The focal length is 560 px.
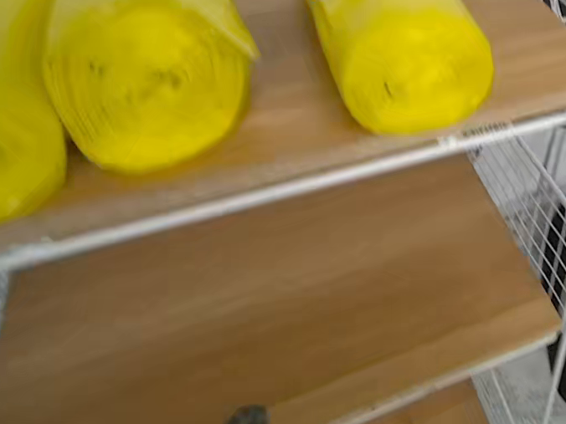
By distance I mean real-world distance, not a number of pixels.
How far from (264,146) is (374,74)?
0.149 feet

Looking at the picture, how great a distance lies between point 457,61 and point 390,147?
0.037m

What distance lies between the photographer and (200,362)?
0.345m

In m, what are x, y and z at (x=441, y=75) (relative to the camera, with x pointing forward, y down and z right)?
(0.171, -0.039, 0.049)

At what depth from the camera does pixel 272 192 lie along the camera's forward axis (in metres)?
0.195

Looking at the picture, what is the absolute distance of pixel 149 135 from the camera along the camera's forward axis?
0.604 ft

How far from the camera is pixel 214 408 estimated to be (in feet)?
1.070

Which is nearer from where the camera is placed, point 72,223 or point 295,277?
point 72,223

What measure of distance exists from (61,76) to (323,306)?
0.212 metres

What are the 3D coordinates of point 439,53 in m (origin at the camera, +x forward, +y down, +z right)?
(0.166, -0.045, 0.047)

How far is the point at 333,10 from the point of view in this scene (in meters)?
0.175

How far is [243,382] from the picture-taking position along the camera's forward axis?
331 millimetres

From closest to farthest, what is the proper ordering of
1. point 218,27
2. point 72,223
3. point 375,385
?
point 218,27, point 72,223, point 375,385

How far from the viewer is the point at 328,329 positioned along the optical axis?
33.7 cm

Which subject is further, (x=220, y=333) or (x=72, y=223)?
(x=220, y=333)

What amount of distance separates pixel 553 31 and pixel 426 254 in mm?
169

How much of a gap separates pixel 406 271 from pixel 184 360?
0.125 metres

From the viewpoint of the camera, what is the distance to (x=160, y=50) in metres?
0.167

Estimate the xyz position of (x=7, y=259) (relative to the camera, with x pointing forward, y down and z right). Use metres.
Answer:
(0.193, 0.010, -0.071)

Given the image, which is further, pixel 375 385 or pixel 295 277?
pixel 295 277

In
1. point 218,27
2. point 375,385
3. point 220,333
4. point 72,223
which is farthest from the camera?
point 220,333

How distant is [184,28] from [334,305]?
0.212 meters

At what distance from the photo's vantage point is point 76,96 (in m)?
0.173
